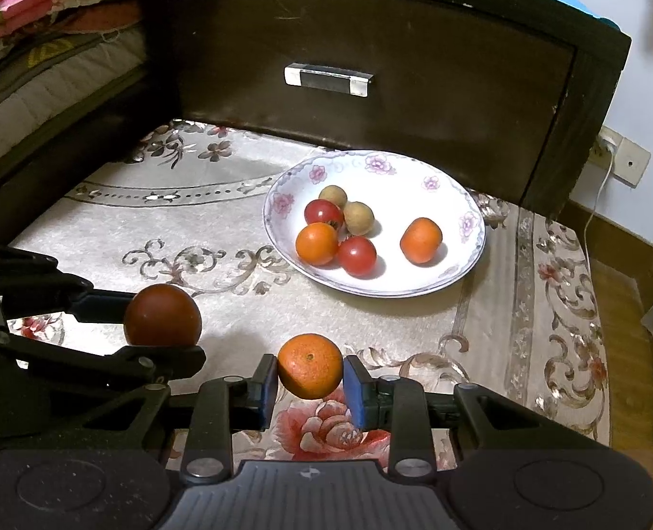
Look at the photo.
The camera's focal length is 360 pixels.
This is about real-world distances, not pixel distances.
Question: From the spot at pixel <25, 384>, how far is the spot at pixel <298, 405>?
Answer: They're about 15.6 cm apart.

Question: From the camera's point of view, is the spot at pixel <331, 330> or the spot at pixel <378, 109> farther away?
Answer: The spot at pixel <378, 109>, I'd say.

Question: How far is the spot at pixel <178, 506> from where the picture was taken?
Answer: Somewhere near 4.4 cm.

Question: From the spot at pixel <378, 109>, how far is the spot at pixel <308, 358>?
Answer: approx 28.7 cm

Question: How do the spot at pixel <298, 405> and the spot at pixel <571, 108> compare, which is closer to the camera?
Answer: Closer: the spot at pixel <298, 405>

